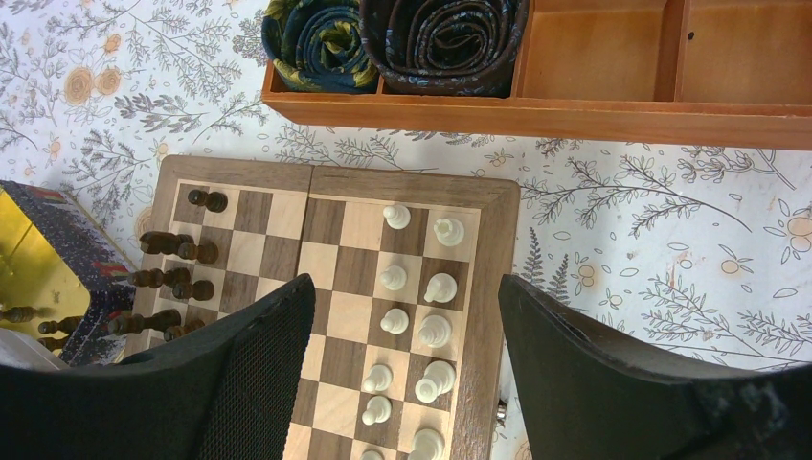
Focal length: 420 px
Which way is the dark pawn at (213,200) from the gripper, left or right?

left

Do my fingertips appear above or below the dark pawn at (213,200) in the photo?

below

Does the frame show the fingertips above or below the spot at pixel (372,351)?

above

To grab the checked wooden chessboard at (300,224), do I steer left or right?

left

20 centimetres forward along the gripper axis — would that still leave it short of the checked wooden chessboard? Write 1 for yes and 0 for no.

0

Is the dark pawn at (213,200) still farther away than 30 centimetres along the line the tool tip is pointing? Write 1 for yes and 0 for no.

0

